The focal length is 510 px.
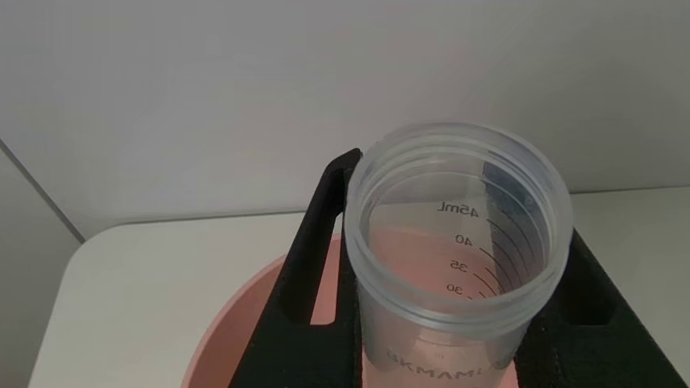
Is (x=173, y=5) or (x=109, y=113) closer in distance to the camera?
(x=173, y=5)

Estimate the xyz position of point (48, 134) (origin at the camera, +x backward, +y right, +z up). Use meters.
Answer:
(-0.246, -0.137, 0.028)

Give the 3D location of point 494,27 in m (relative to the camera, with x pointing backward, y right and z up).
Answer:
(-0.212, 0.064, 0.071)

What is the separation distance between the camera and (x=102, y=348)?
276 mm

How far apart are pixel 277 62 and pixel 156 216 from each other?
0.455 feet

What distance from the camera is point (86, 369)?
0.884ft

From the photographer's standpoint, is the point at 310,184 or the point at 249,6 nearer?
the point at 249,6

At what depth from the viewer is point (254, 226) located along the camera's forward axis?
31.4cm

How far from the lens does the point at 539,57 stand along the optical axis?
22.8cm

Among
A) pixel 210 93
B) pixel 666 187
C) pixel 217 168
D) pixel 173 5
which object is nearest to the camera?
pixel 173 5

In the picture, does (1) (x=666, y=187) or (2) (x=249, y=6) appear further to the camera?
(1) (x=666, y=187)

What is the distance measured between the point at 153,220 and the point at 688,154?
0.33 meters

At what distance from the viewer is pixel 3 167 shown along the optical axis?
263 millimetres

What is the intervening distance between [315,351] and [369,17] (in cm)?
16.1

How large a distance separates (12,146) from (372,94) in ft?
0.56

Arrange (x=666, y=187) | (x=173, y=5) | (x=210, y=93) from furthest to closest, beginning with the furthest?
(x=666, y=187), (x=210, y=93), (x=173, y=5)

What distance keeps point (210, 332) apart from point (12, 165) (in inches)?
5.62

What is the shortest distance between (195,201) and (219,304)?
0.196 ft

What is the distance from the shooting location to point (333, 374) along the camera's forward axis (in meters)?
0.07

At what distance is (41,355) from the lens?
0.28 metres

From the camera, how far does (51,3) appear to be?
192 millimetres

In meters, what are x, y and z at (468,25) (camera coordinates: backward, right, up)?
(-0.212, 0.052, 0.071)

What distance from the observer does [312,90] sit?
0.24 metres
